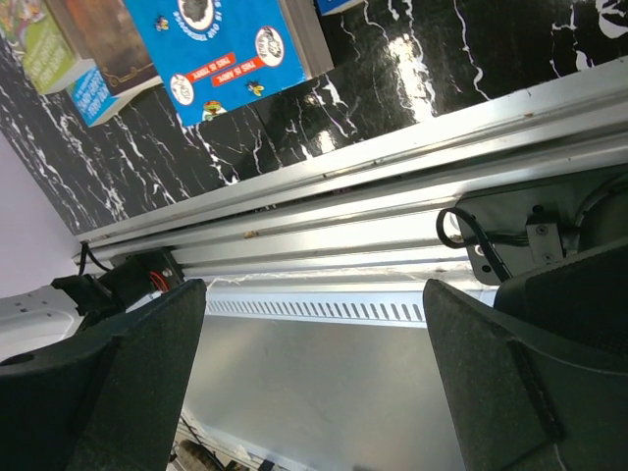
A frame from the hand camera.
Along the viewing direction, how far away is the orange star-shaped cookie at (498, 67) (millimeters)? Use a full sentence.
This photo doesn't show any orange star-shaped cookie.
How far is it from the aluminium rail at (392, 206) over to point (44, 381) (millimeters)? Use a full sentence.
Point (44, 381) lies at a distance from the aluminium rail at (392, 206) of about 261 millimetres.
